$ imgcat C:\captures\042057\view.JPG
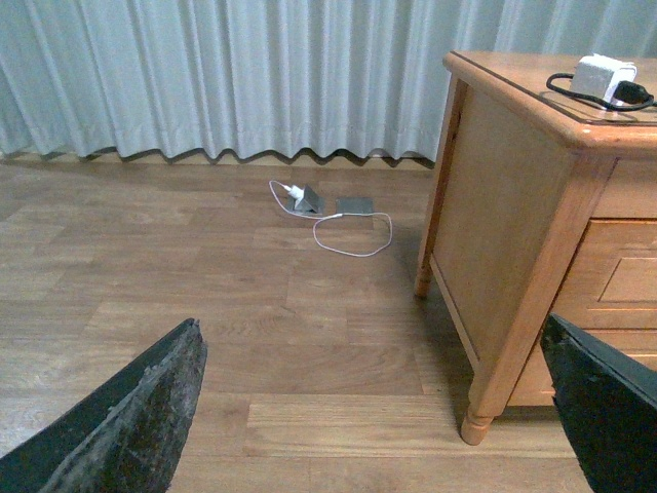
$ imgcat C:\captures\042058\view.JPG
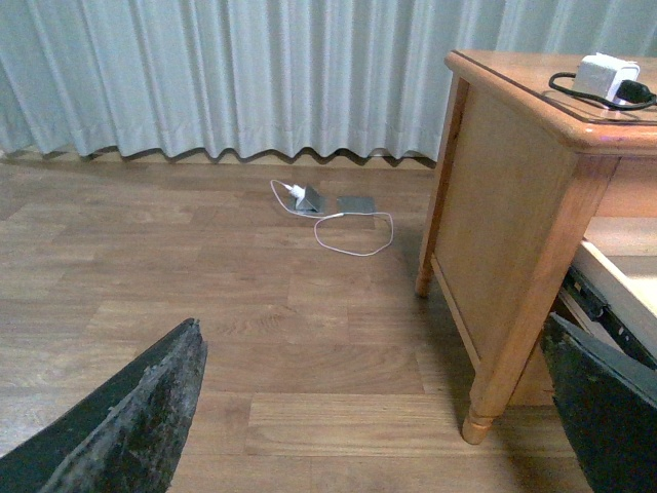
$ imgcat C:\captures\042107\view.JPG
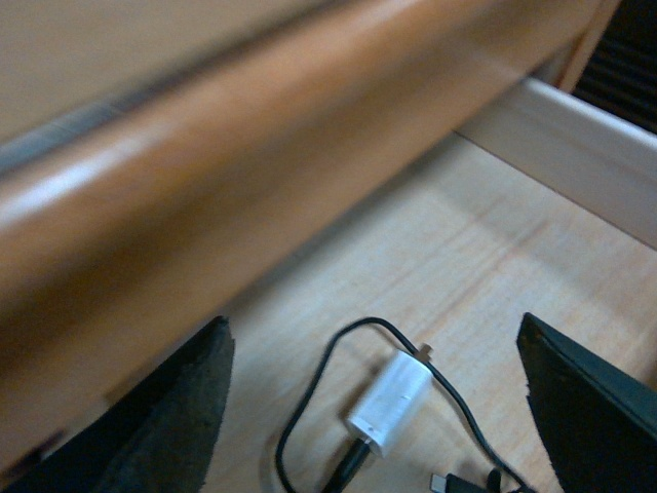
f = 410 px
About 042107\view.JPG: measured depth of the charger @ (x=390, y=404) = 0.218 m
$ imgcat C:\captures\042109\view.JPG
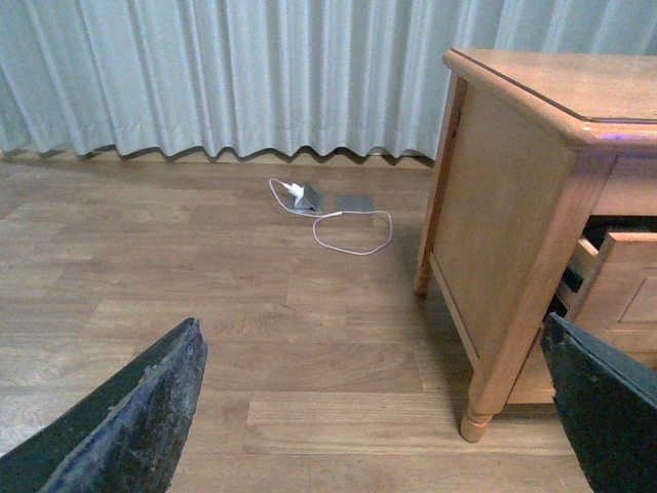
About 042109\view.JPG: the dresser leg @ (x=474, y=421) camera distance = 0.617 m
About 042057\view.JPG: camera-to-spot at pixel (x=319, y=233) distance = 1.194 m
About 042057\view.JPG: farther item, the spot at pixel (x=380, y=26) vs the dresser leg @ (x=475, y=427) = the spot at pixel (x=380, y=26)
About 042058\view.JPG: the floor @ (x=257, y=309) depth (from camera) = 0.911 m
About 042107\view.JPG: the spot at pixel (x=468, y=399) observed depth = 0.238 m
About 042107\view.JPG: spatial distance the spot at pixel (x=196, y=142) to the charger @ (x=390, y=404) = 0.180 m
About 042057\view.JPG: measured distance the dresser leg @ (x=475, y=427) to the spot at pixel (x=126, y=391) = 0.654 m
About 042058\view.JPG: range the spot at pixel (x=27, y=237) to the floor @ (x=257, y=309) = 0.715 m
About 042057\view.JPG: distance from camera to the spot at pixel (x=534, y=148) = 0.432 m
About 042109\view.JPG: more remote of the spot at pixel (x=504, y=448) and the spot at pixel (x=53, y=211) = the spot at pixel (x=53, y=211)
